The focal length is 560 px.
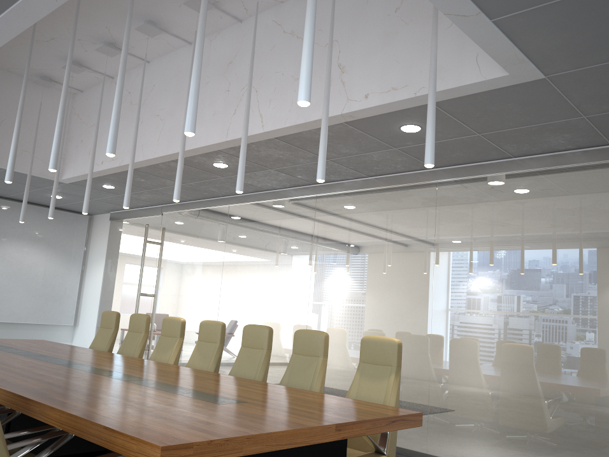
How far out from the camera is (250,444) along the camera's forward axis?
294cm

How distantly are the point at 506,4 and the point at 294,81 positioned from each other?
287 cm

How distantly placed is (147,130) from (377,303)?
3.95m

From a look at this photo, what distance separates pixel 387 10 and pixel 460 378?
160 inches

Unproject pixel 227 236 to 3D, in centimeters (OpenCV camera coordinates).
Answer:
(-132, 13, 968)

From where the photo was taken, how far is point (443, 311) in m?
6.78

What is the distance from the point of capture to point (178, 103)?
743 centimetres

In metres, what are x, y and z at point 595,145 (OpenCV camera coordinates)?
(3.01, -0.86, 5.86)

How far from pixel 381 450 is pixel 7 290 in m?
9.60

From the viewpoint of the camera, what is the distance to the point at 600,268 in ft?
18.8

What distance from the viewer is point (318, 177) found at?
4.61 meters

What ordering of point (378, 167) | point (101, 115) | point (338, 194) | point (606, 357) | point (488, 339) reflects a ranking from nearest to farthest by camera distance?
point (606, 357)
point (488, 339)
point (378, 167)
point (338, 194)
point (101, 115)

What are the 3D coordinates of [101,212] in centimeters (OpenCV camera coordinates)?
(-454, -36, 1261)

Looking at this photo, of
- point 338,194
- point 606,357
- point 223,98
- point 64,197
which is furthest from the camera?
point 64,197

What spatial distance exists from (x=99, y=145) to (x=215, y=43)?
2820 mm

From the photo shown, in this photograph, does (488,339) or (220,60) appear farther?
(220,60)

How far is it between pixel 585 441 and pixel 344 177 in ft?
13.9

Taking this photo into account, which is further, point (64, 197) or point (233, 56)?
point (64, 197)

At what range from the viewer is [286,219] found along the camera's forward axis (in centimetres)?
879

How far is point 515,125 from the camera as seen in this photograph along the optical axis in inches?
215

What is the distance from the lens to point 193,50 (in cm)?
623

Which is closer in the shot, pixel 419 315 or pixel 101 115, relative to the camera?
pixel 419 315

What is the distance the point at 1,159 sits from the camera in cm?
874
